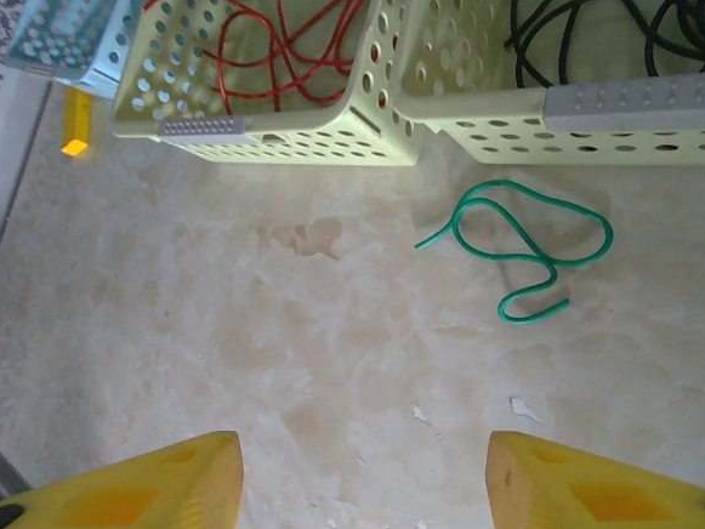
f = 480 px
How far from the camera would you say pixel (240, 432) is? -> 31 cm
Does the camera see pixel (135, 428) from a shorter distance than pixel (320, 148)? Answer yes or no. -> no
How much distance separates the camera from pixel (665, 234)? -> 20 cm
